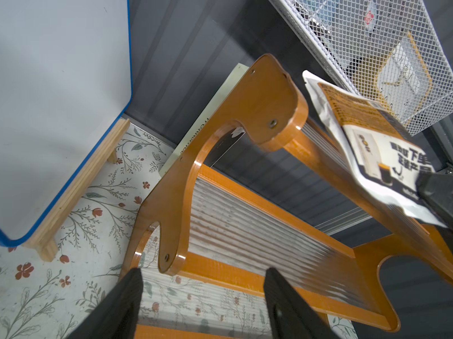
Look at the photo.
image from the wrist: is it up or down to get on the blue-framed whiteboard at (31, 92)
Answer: up
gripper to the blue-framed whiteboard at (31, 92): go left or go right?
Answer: left
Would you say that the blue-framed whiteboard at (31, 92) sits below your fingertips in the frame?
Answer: no
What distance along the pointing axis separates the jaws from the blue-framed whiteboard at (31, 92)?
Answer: about 10.6 cm
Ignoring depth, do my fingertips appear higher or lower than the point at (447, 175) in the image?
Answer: lower
